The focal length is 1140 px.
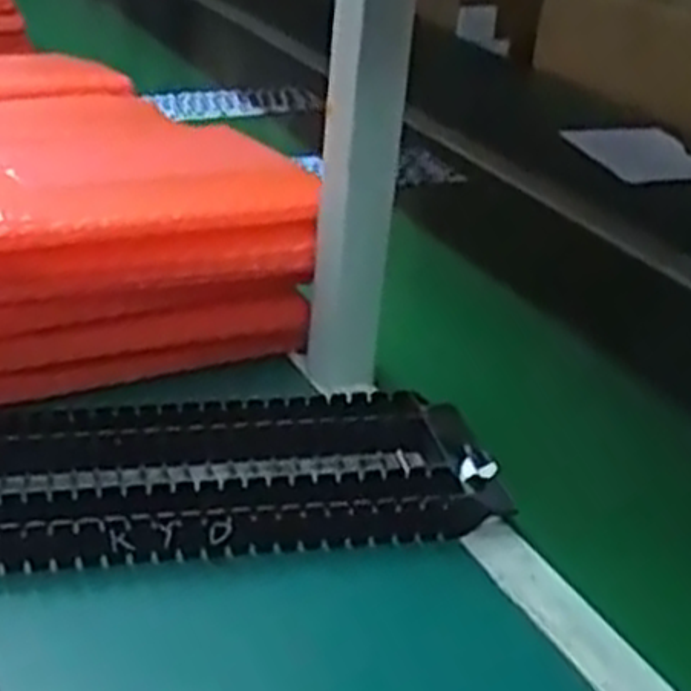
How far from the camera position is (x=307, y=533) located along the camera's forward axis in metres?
0.708

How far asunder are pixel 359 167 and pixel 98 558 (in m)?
0.341

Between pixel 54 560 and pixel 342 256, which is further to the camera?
pixel 342 256

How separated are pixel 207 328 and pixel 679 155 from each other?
33.96 inches

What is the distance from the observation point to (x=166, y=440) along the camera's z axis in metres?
0.767

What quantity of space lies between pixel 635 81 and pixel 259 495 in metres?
1.313

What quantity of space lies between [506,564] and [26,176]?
1.461 ft

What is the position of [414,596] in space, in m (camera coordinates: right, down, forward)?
(0.041, 0.152, 0.684)

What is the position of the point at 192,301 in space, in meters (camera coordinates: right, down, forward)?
(-0.116, -0.033, 0.859)

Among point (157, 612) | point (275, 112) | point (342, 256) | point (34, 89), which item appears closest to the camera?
point (157, 612)

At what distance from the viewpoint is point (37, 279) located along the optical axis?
78.1 centimetres

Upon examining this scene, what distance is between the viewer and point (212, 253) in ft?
2.761

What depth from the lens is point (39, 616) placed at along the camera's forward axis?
2.089 ft

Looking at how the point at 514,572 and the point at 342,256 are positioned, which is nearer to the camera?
the point at 514,572

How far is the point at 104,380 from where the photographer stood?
86.3cm

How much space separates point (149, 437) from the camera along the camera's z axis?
0.767 meters

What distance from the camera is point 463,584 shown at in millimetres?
700

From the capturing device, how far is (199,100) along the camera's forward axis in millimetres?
1602

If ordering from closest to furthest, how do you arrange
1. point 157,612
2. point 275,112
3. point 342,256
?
point 157,612
point 342,256
point 275,112

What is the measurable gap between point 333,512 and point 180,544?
98 mm

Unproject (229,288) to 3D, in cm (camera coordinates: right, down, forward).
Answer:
(-8.9, -4.2, 86.7)

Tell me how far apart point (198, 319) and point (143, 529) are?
0.780ft
